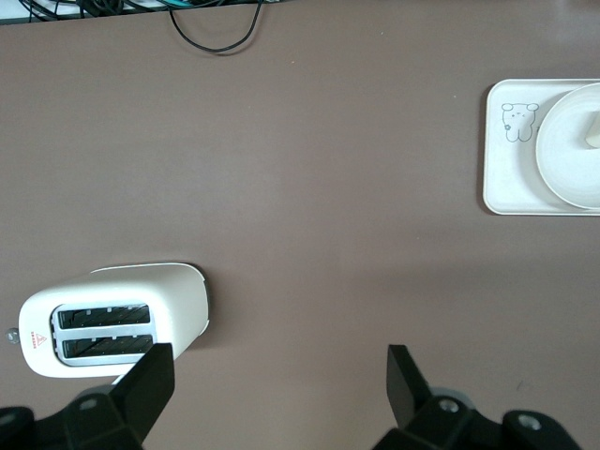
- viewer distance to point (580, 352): 62.3 centimetres
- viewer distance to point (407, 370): 12.5 centimetres
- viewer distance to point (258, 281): 64.1 centimetres
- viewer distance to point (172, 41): 62.0 centimetres
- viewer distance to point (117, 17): 62.2 centimetres
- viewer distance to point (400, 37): 60.2 centimetres
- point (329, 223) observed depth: 62.8 centimetres
